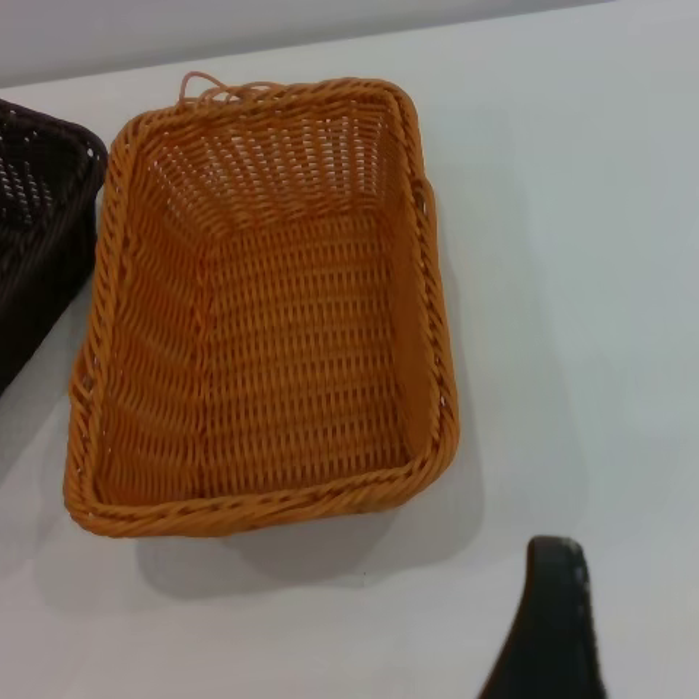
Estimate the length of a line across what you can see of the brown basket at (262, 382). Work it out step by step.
Physical size: about 20.1 cm
Edges: (93, 305), (443, 305)
Size in pixels = 443 - 93 = 350 px
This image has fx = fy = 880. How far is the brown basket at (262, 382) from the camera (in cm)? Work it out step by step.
Distance = focal length * physical size / size in pixels = 880 * 20.1 / 350 = 50.5 cm
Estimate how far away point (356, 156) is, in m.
0.612
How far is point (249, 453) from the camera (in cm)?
52.4
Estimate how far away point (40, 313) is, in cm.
57.5
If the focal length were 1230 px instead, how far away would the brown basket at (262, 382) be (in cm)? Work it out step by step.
Distance = focal length * physical size / size in pixels = 1230 * 20.1 / 350 = 70.6 cm
